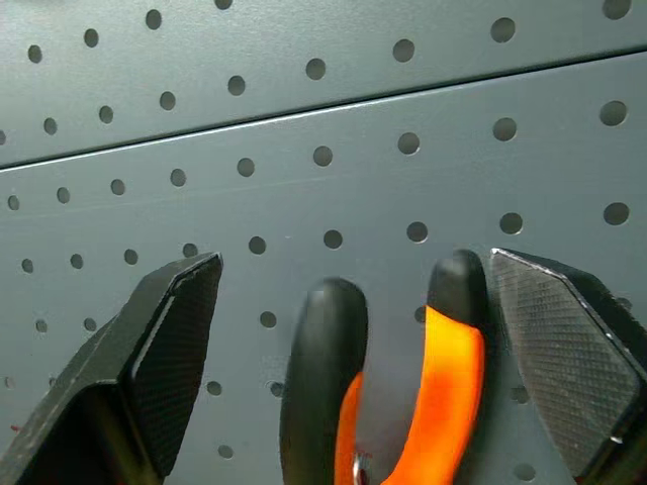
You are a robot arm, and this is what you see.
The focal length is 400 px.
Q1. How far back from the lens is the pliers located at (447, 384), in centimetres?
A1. 12.5

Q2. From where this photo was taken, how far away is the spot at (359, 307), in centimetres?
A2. 9.5

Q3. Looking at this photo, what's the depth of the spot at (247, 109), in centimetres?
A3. 14.6

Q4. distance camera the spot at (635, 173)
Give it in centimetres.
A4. 11.8

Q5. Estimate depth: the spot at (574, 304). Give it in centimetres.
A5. 7.0

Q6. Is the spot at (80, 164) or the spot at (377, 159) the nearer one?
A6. spot at (377, 159)

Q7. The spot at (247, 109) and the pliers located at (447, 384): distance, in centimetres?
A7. 11.7

